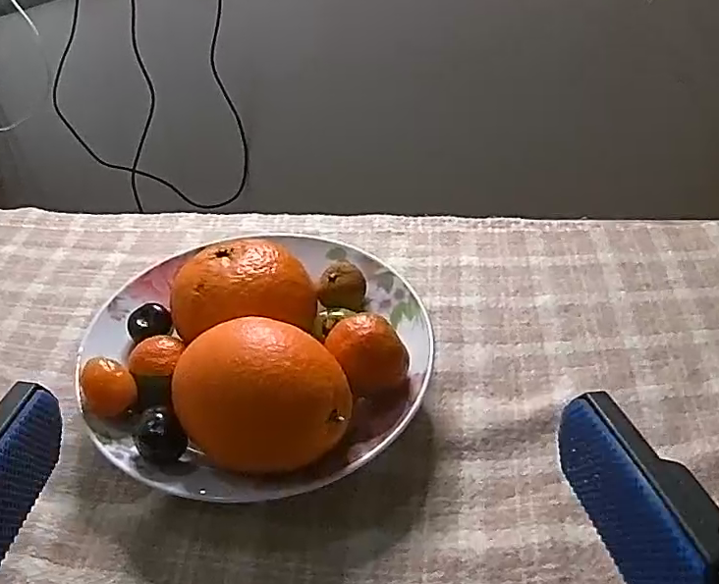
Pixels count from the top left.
Q: Which is closest to the camera between pixel (697, 311) and the plate at (390, 430)?
A: The plate at (390, 430).
Q: Along the viewing direction, how far away is pixel (610, 158)?
A: 69 centimetres.
Q: What's the distance to pixel (57, 296) from the camera position?
A: 37 centimetres.
